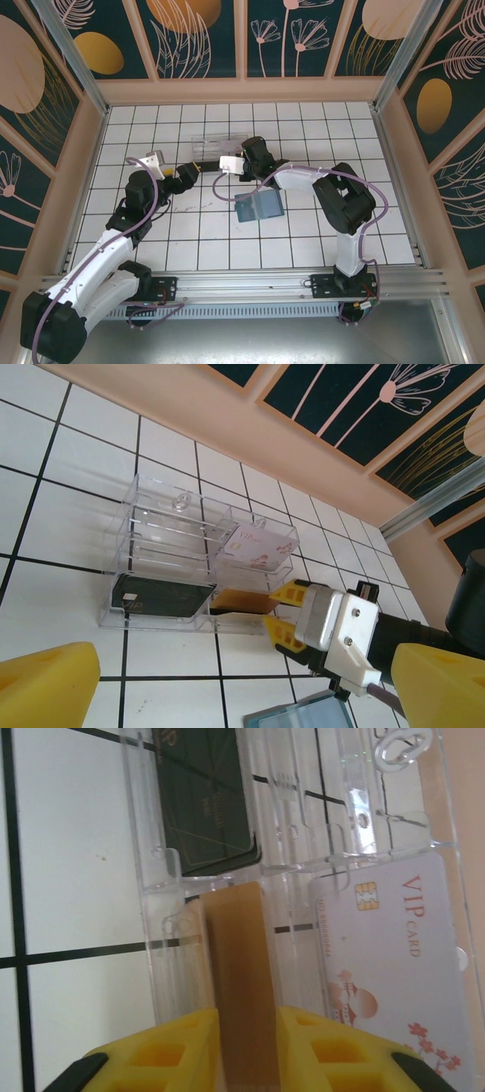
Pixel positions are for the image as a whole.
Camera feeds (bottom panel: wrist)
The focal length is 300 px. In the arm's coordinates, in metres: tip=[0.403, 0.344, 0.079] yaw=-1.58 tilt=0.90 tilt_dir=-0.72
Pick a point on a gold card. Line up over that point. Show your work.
Gold card: at (240, 987)
Going straight down, the gripper lands at: (165, 1005)
Gap right in the picture ≈ 0.014 m
Gap up in the picture ≈ 0.009 m
Picture right, in the arm's axes = (cos(yaw), sin(yaw)) = (cos(-1.58), sin(-1.58)) = (-0.009, -1.000)
Picture up, in the arm's axes = (-sin(yaw), cos(yaw)) = (1.000, -0.009)
Move = gap right * picture right + gap up * picture up = 0.014 * (-0.009, -1.000) + 0.009 * (1.000, -0.009) = (0.009, -0.014) m
Goal = tip + move = (0.403, 0.344) + (0.009, -0.014) = (0.412, 0.330) m
Distance to move = sqrt(0.009^2 + (-0.014)^2) = 0.017 m
Lined up before moving (within 0.02 m)? 0.017 < 0.02, so yes
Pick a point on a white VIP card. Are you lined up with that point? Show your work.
White VIP card: at (394, 956)
Going straight down, the gripper lands at: (165, 1005)
Gap right in the picture ≈ 0.060 m
Gap up in the picture ≈ 0.021 m
Picture right, in the arm's axes = (cos(yaw), sin(yaw)) = (cos(-1.58), sin(-1.58)) = (-0.009, -1.000)
Picture up, in the arm's axes = (-sin(yaw), cos(yaw)) = (1.000, -0.009)
Move = gap right * picture right + gap up * picture up = 0.060 * (-0.009, -1.000) + 0.021 * (1.000, -0.009) = (0.020, -0.060) m
Goal = tip + move = (0.403, 0.344) + (0.020, -0.060) = (0.423, 0.284) m
Distance to move = sqrt(0.020^2 + (-0.060)^2) = 0.063 m
Lined up (within 0.02 m)? 0.063 >= 0.02, so no
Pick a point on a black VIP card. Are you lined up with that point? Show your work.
Black VIP card: at (208, 796)
Going straight down, the gripper lands at: (165, 1005)
Gap right in the picture ≈ -0.001 m
Gap up in the picture ≈ 0.087 m
Picture right, in the arm's axes = (cos(yaw), sin(yaw)) = (cos(-1.58), sin(-1.58)) = (-0.009, -1.000)
Picture up, in the arm's axes = (-sin(yaw), cos(yaw)) = (1.000, -0.009)
Move = gap right * picture right + gap up * picture up = -0.001 * (-0.009, -1.000) + 0.087 * (1.000, -0.009) = (0.087, 0.000) m
Goal = tip + move = (0.403, 0.344) + (0.087, 0.000) = (0.490, 0.344) m
Distance to move = sqrt(0.087^2 + 0.000^2) = 0.087 m
Lined up (within 0.02 m)? 0.087 >= 0.02, so no
